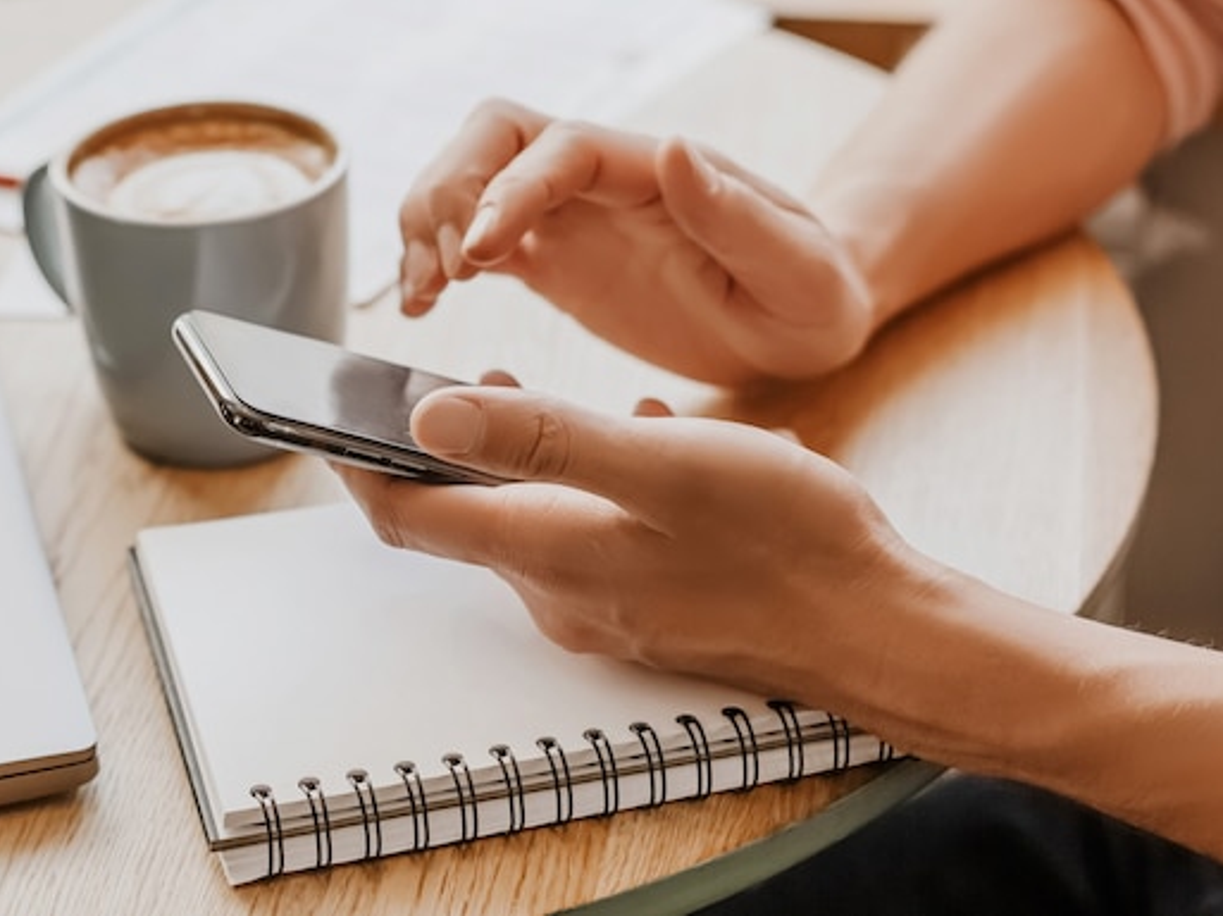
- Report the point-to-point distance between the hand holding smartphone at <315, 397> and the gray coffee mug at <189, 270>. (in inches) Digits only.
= 3.3
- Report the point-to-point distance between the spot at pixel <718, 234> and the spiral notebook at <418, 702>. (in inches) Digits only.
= 7.1
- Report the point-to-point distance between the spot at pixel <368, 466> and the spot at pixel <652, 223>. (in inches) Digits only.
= 5.9
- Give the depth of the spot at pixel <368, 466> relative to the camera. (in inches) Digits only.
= 28.3
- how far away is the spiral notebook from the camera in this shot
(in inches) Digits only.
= 28.0
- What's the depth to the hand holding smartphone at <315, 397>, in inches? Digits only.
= 28.1
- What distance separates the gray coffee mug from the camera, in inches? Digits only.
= 30.6
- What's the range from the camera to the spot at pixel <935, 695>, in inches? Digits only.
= 28.2
